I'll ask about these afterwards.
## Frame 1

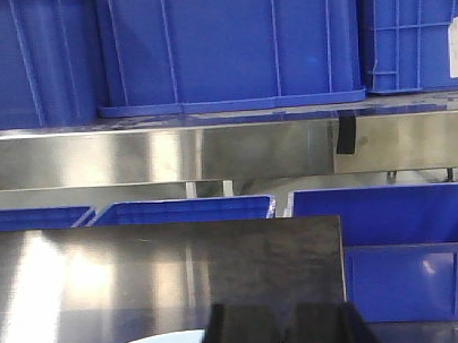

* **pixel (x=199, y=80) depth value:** 74.6 centimetres.
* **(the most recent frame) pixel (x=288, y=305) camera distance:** 43.2 centimetres.
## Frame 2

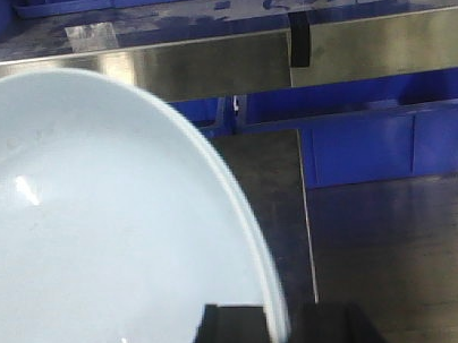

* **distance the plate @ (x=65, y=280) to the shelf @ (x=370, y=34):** 41.3 centimetres.
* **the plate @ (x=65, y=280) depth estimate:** 17.7 centimetres.
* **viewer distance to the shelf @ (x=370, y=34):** 51.4 centimetres.
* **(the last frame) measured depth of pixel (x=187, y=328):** 15.2 centimetres.
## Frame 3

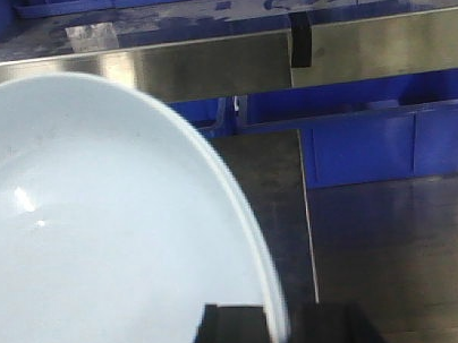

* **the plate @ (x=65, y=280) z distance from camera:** 17.6 centimetres.
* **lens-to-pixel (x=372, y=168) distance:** 115.9 centimetres.
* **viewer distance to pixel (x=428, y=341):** 80.6 centimetres.
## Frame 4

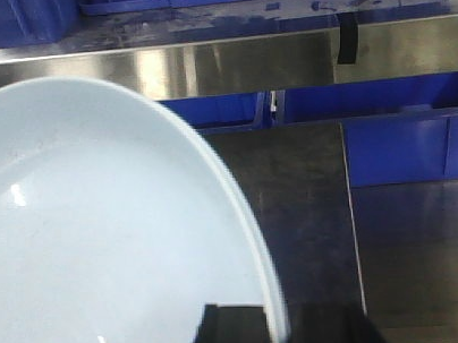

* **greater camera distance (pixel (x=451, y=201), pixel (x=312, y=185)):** Pixel (x=451, y=201).
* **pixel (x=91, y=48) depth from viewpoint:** 61.2 centimetres.
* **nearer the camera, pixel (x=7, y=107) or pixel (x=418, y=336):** Pixel (x=7, y=107).
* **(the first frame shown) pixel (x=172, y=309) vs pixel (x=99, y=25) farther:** Pixel (x=99, y=25).
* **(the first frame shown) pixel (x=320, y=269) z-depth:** 48.0 centimetres.
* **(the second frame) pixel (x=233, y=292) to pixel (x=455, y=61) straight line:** 45.3 centimetres.
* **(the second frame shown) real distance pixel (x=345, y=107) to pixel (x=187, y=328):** 116.0 centimetres.
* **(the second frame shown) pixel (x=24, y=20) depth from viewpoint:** 68.9 centimetres.
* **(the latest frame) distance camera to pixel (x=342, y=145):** 56.5 centimetres.
